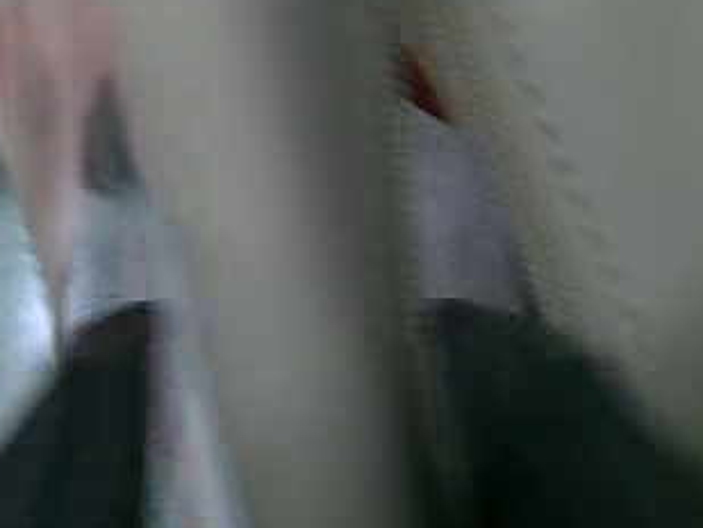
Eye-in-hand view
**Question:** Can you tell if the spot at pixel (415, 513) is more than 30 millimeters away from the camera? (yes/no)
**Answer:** Yes

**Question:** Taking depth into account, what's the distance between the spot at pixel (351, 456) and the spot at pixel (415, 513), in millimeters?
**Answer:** 7

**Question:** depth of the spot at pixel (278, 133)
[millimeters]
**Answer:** 75

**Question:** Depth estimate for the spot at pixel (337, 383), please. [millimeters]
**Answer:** 73

